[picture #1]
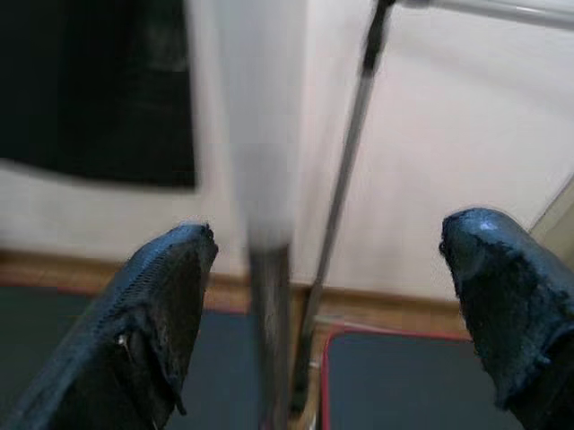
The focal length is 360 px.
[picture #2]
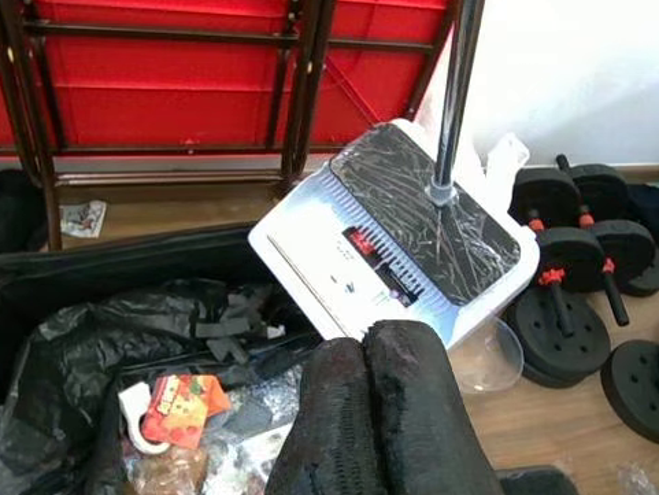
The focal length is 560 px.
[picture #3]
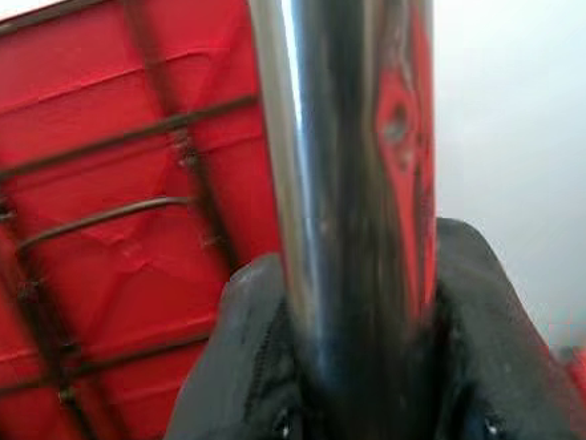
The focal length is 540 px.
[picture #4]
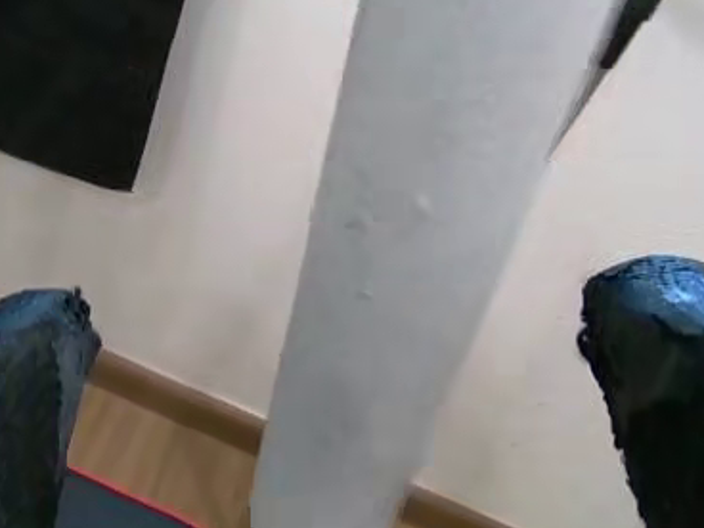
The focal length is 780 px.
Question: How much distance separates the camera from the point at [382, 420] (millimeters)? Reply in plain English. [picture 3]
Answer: The z-distance from the camera to the point at [382, 420] is 65mm.

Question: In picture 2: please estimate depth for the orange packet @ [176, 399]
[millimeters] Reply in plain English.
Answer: The z-distance from the camera to the orange packet @ [176, 399] is 702mm.

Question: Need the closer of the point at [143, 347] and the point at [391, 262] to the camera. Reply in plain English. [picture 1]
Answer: Between the point at [143, 347] and the point at [391, 262], the one more in the foreground is the point at [143, 347].

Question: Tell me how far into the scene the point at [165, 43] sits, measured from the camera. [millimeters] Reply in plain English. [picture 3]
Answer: The point at [165, 43] has a depth from the camera of 843mm.

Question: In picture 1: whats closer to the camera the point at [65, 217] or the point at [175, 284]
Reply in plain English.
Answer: Between the point at [175, 284] and the point at [65, 217], the nearer to the camera turns out to be the point at [175, 284].

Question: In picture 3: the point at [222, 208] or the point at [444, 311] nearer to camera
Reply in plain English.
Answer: In the depth comparison of the point at [222, 208] and the point at [444, 311], the closer one is the point at [444, 311].

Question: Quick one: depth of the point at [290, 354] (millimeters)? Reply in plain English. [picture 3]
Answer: The camera sees the point at [290, 354] at a depth of 65mm.

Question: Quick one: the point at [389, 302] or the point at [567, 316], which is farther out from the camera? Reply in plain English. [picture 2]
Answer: Of the pair the point at [567, 316] and the point at [389, 302], the one farther out is the point at [567, 316].

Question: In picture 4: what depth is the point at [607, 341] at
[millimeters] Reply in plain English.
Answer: The point at [607, 341] appears at a camera distance of 97mm.

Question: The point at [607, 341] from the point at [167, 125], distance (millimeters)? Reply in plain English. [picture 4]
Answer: The vector from the point at [607, 341] to the point at [167, 125] has a length of 620mm.

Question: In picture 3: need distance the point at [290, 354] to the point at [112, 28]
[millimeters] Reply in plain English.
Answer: The distance separating the point at [290, 354] and the point at [112, 28] is roughly 878mm.

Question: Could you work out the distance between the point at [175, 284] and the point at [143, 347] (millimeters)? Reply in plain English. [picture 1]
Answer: Straight-line distance, the point at [175, 284] to the point at [143, 347]: 16mm.

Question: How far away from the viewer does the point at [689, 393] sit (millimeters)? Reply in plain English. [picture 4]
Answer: The distance from the camera to the point at [689, 393] is 83mm.

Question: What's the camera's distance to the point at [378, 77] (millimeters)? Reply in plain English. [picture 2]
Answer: From the lens, the point at [378, 77] is about 921mm away.

